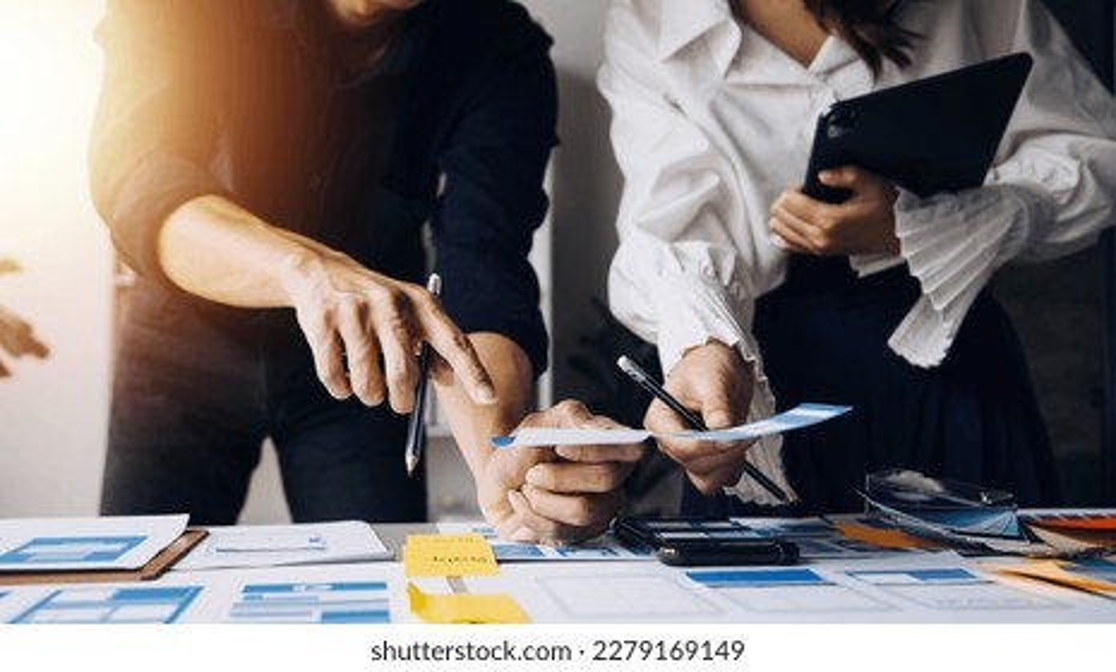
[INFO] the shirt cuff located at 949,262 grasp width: 0.1 metres
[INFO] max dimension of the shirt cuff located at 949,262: 0.2 metres
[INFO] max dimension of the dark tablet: 0.2 metres
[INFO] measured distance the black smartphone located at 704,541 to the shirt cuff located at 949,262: 0.6 metres
